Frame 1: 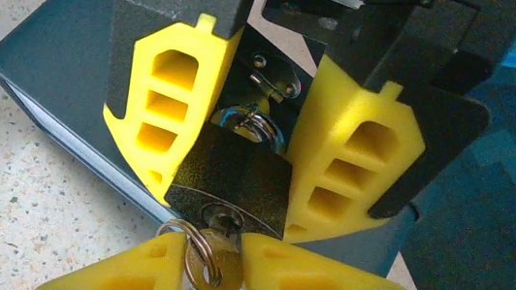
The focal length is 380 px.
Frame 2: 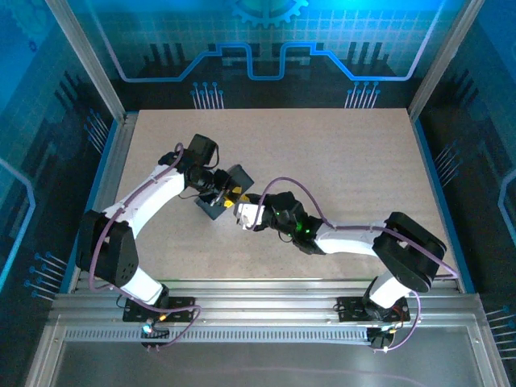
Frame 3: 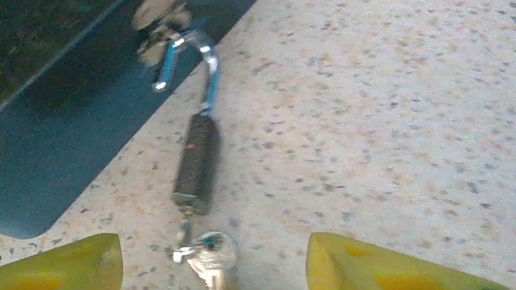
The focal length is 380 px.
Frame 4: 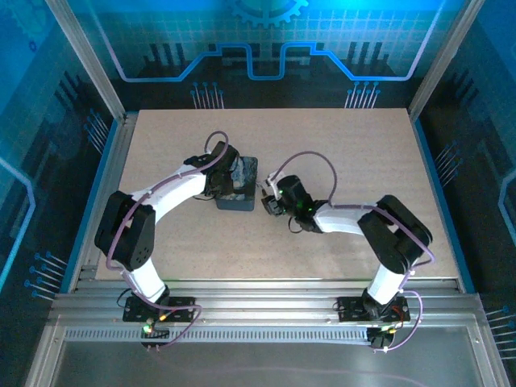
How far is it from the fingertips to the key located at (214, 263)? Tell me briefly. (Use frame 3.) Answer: Roughly 5.1 cm.
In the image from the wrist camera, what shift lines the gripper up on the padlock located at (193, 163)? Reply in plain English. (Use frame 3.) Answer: 0.7 cm left and 0.1 cm up to line up with the padlock located at (193, 163).
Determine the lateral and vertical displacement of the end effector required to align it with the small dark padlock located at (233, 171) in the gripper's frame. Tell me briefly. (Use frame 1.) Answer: 0.5 cm right and 1.6 cm up should do it.
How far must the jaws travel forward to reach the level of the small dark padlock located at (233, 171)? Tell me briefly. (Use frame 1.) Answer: Close to 1.2 cm.
